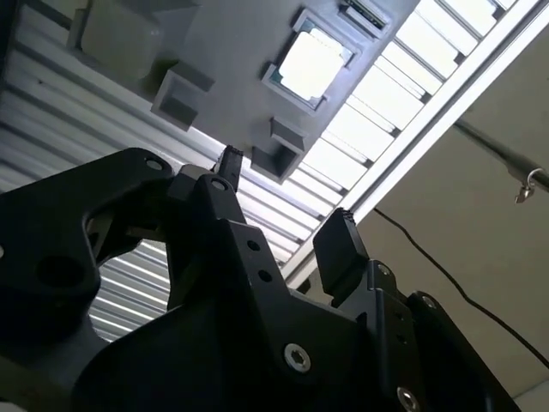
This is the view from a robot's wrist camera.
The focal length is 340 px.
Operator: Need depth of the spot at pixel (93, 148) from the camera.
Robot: Around 33.1 cm.
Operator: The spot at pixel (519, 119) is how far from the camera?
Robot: Approximately 115.2 cm.
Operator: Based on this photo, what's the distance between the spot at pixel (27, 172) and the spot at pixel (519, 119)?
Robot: Just about 138.6 cm.
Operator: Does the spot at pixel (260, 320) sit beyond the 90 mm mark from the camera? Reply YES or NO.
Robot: NO
